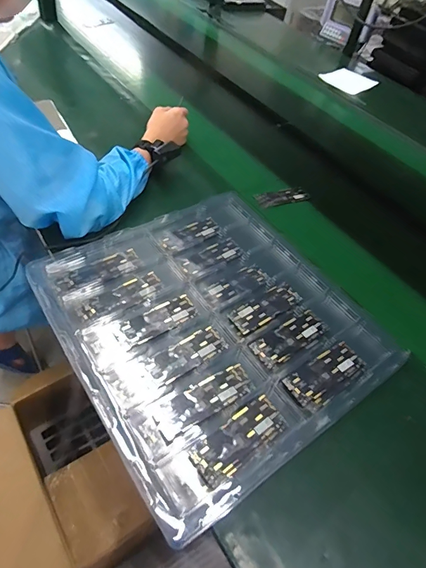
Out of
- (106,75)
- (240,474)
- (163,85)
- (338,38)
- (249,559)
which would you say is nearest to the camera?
(249,559)

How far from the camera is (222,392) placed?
496 mm

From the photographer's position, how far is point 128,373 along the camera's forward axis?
506 millimetres

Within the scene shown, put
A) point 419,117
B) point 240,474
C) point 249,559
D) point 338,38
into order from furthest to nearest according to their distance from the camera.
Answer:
point 338,38, point 419,117, point 240,474, point 249,559

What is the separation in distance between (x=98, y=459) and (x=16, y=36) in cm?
118.9

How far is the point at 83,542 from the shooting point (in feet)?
2.466

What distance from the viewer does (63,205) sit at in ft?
1.867

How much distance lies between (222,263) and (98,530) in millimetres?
599

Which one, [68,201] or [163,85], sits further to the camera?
[163,85]

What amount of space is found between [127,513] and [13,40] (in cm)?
128.1

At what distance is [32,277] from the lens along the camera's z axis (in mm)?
578

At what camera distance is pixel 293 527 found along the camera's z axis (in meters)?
0.416

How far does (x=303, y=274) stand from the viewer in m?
0.635

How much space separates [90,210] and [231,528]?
1.571 feet

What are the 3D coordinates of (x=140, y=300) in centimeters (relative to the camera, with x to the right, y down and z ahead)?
(-11.1, 2.5, 58.1)

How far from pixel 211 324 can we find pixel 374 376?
0.789ft

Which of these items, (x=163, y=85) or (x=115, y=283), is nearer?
(x=115, y=283)

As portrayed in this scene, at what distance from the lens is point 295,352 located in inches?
21.55

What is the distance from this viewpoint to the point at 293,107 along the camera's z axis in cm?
144.5

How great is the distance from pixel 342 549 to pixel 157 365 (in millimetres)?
297

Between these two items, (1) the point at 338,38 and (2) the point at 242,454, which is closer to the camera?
(2) the point at 242,454

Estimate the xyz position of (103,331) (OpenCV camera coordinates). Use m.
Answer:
(-0.154, 0.068, 0.538)

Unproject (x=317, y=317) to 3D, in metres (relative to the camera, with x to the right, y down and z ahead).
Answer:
(0.162, 0.052, 0.587)
